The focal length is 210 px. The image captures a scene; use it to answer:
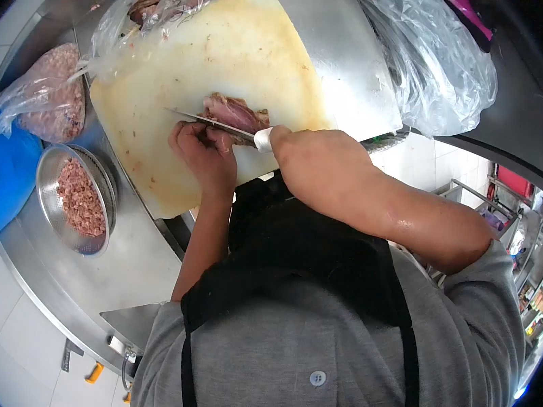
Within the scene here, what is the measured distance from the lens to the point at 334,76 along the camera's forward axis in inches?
12.82

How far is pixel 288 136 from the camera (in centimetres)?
19.7

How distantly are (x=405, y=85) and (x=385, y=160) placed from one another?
1117 millimetres

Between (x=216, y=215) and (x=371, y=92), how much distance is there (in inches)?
15.07

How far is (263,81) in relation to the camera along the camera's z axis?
0.300 m

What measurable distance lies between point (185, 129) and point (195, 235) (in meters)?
0.169

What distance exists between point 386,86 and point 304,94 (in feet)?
0.657

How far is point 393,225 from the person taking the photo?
6.46 inches

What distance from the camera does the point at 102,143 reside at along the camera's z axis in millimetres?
322

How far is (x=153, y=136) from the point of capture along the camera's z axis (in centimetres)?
30.7

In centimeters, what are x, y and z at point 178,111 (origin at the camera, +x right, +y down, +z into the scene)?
(-15.4, -15.9, 30.4)

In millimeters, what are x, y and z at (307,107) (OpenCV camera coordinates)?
(62, -162, 325)

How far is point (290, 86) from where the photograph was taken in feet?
1.005

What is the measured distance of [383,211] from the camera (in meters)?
0.163

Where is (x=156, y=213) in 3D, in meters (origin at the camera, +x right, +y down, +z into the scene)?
(-0.233, 0.019, 0.380)

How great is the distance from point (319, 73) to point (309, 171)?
25.2 cm

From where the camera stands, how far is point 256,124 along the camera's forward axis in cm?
31.4
